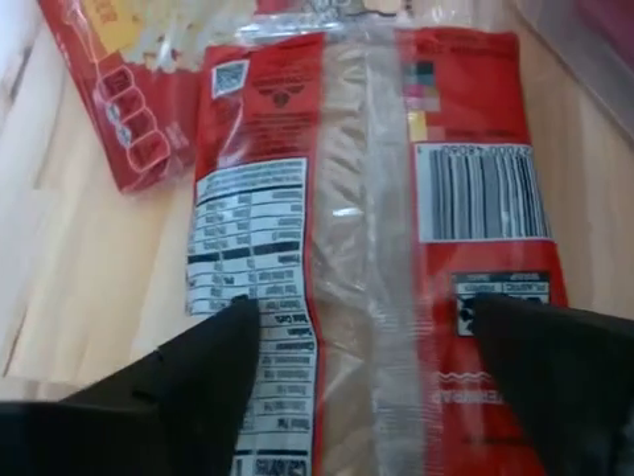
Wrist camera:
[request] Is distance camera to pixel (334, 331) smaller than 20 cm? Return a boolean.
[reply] true
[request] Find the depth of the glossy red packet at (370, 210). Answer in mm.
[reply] about 113 mm
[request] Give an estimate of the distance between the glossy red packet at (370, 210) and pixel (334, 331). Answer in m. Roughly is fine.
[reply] about 0.03 m
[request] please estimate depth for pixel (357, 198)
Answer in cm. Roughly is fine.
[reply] about 11 cm
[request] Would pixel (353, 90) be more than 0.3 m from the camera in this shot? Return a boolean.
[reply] false
